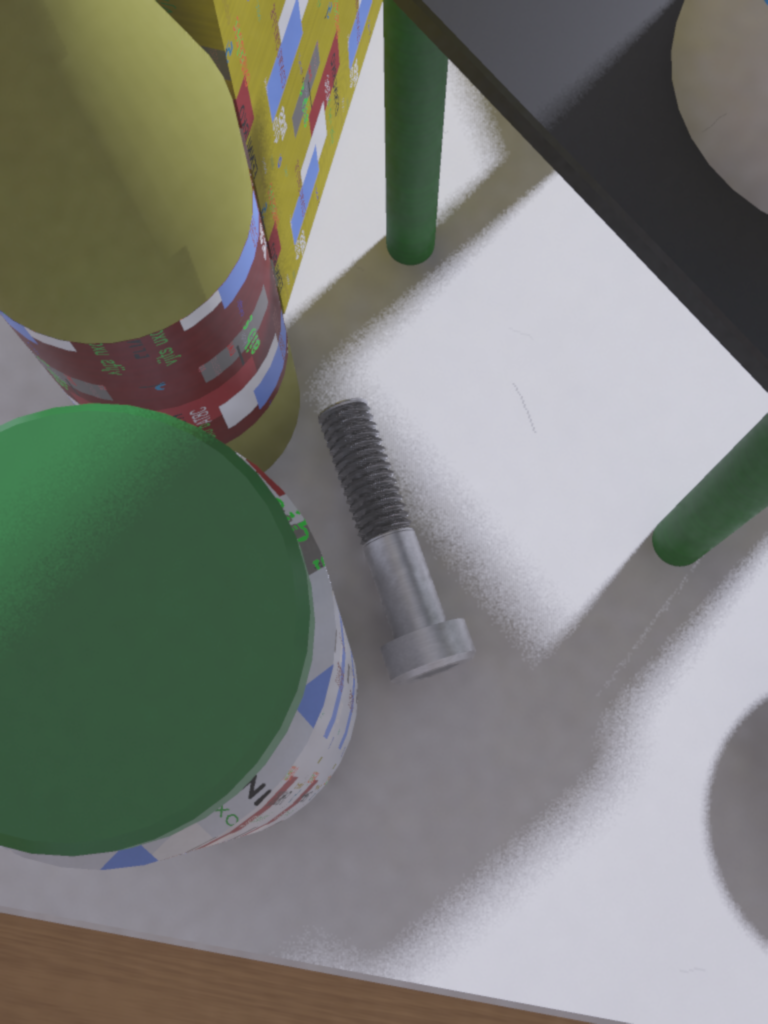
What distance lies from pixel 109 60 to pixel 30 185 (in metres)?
0.023

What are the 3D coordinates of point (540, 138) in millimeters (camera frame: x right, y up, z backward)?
(31, 73, -215)

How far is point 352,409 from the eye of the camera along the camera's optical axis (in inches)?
12.30

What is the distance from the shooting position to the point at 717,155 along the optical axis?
0.678 feet

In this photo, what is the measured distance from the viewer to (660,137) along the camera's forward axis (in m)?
0.212

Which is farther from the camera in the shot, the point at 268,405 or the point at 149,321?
the point at 268,405

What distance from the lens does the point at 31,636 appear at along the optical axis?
0.170 m

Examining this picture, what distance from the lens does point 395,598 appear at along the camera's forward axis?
0.299 metres

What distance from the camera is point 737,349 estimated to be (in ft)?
0.673

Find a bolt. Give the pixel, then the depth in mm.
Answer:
(392, 550), 301 mm

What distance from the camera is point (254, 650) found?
16.9 centimetres

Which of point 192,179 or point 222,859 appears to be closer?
point 192,179

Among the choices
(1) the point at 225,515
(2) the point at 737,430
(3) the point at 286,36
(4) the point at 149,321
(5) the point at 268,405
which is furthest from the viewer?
(2) the point at 737,430

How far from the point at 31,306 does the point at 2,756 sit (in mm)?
83

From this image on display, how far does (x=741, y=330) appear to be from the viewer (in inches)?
7.95

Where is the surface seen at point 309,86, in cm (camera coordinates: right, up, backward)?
(-2.0, 11.5, -29.6)

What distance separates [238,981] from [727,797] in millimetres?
817

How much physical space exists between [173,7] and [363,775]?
0.198 m
